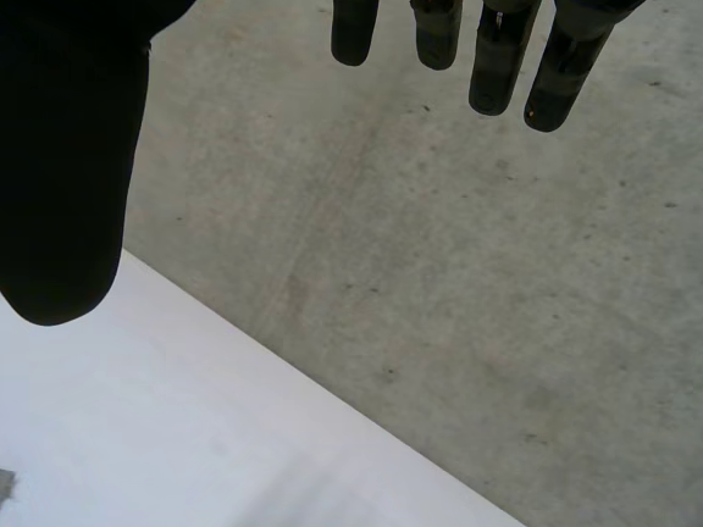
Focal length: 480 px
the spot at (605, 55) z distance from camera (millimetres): 591
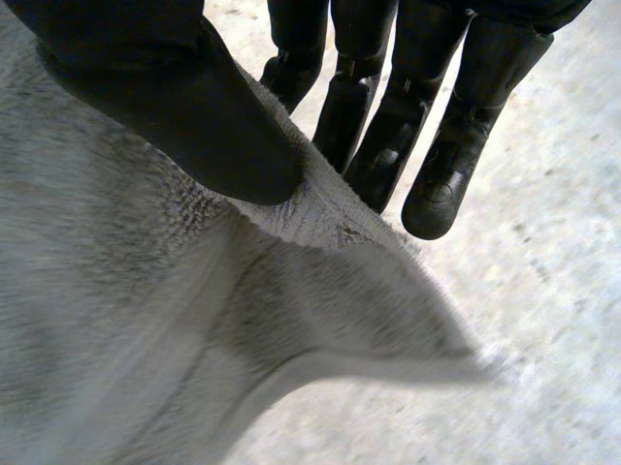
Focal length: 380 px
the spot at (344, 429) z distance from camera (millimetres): 515
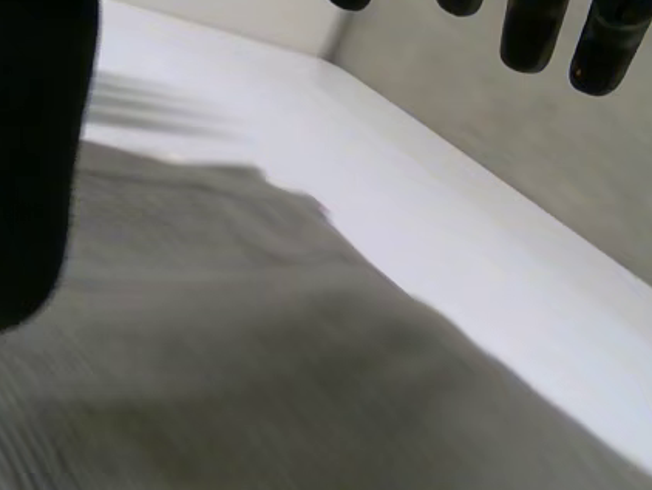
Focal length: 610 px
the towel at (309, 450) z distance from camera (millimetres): 211
